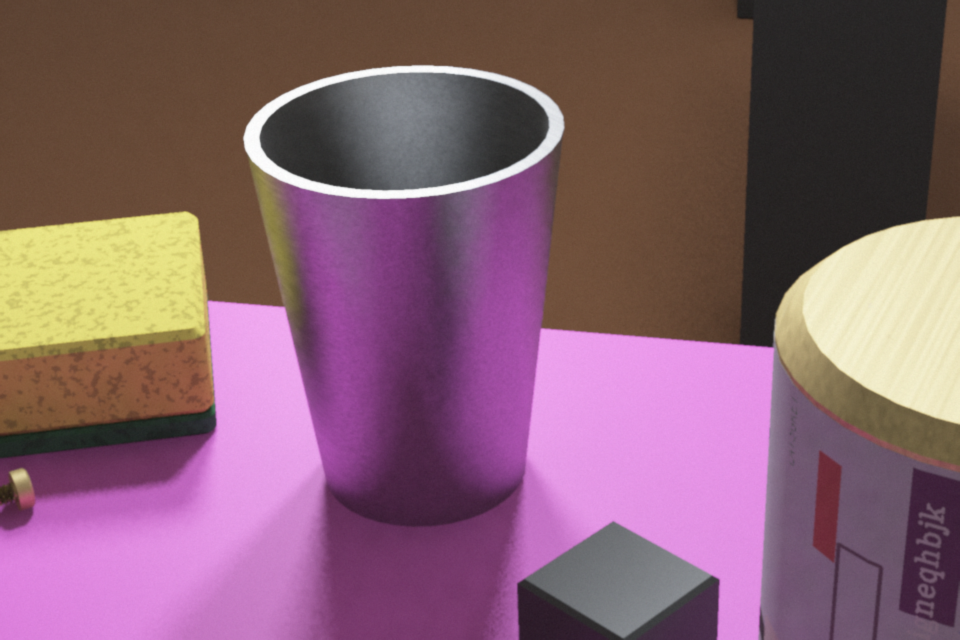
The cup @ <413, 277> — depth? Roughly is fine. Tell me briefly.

Looks like 37 cm.

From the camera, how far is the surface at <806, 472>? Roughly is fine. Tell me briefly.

I'd say 27 cm.

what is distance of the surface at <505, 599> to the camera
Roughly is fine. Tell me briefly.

That's 39 cm.

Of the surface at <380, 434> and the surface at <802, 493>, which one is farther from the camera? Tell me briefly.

The surface at <380, 434> is more distant.

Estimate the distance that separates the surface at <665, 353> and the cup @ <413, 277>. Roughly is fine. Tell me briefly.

Looks like 12 cm.

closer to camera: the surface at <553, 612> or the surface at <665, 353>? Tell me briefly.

The surface at <553, 612> is in front.

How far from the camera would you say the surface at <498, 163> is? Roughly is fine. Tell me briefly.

42 cm.

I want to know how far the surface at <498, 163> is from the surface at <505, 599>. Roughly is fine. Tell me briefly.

10 cm

